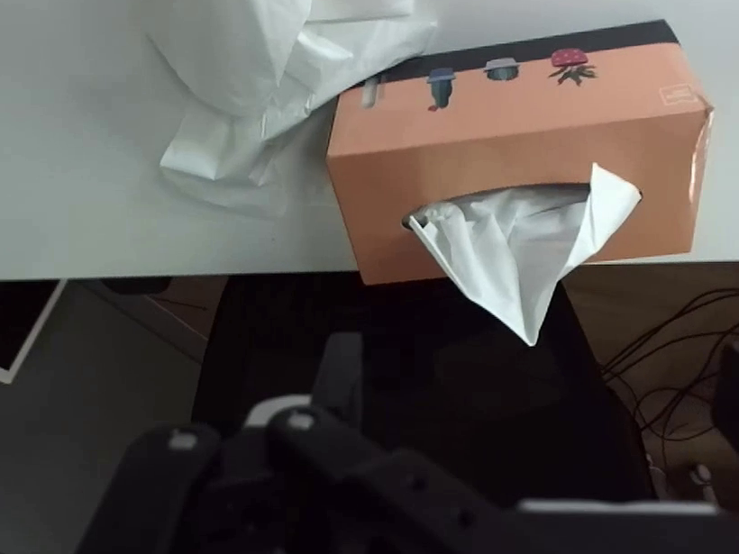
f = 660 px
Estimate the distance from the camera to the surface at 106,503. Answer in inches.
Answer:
3.8 inches
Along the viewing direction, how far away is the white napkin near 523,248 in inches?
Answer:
15.8 inches
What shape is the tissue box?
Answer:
A rectangular box
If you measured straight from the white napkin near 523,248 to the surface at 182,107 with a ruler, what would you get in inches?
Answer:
12.0 inches
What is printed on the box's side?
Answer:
It has a row of small illustrations, some resembling plants with colored caps.
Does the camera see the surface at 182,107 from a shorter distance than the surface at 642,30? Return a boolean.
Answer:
False
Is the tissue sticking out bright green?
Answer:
No, it's white.
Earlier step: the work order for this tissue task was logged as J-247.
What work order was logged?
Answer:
J-247
